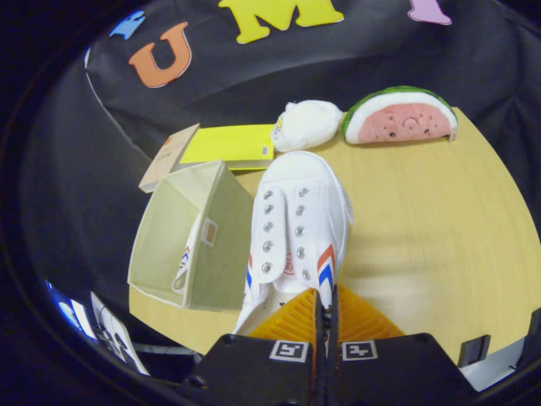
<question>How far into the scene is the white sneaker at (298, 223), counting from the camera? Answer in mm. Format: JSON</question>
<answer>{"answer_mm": 150}</answer>
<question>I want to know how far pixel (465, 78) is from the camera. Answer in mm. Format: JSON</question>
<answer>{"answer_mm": 337}</answer>
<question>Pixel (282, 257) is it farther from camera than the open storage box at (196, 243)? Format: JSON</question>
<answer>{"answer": false}</answer>
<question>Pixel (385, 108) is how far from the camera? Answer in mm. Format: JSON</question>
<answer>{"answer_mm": 351}</answer>
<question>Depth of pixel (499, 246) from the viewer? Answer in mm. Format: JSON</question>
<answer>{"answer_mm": 179}</answer>
